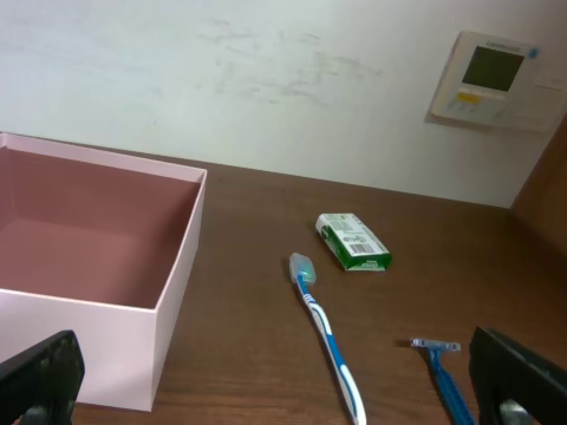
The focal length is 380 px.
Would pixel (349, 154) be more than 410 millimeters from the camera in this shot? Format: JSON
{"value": true}

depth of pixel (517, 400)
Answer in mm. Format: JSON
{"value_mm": 79}

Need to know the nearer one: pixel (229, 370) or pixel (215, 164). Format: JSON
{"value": "pixel (229, 370)"}

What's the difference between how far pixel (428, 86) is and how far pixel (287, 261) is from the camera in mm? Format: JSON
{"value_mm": 172}

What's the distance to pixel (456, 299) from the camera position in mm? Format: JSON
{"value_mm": 438}

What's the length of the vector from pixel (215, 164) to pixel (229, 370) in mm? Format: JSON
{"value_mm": 385}

